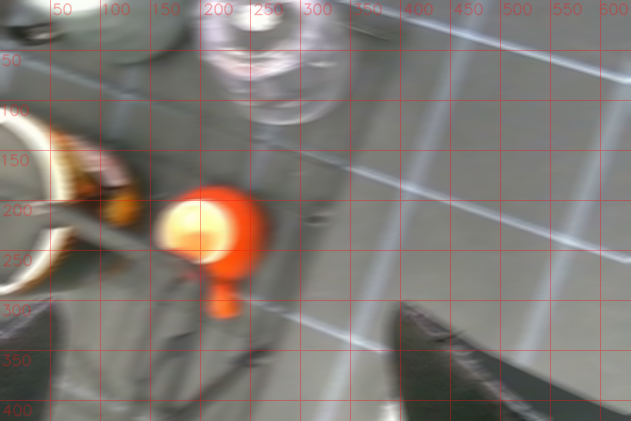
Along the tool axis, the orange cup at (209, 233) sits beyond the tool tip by 14.6 cm.
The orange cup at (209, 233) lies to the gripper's left.
